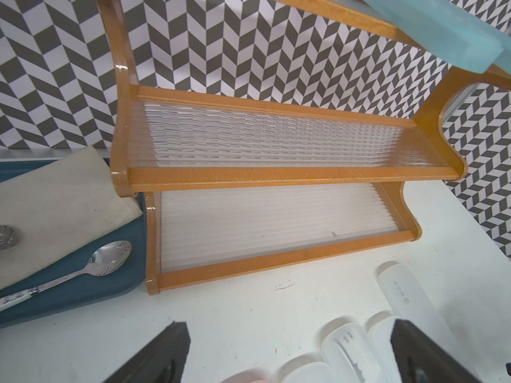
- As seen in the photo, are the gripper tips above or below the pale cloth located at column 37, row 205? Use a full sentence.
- The gripper tips appear below the pale cloth located at column 37, row 205 in the photo.
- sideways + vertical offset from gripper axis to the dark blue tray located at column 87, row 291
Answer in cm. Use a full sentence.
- The alignment correction needed for the dark blue tray located at column 87, row 291 in the gripper frame is 23.2cm left and 11.9cm down.
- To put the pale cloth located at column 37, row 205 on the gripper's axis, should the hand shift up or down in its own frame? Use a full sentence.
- In the gripper's own frame, the vertical direction toward the pale cloth located at column 37, row 205 is down.
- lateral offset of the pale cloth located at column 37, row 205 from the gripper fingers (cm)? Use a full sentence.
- The left-right offset of the pale cloth located at column 37, row 205 with respect to the end effector is 31.8cm left.
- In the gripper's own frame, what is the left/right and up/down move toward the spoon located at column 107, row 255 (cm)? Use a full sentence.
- The sideways and vertical offset from the gripper's axis to the spoon located at column 107, row 255 is 21.6cm left and 8.9cm down.
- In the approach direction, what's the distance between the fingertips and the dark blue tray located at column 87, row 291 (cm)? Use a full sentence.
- Along where the gripper points, the separation between its tips and the dark blue tray located at column 87, row 291 is 12.5cm.
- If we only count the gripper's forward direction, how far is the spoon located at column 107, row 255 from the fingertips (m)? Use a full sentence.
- The axial distance from the jaws to the spoon located at column 107, row 255 is 0.152m.
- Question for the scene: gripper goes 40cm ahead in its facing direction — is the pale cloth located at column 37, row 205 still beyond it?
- no
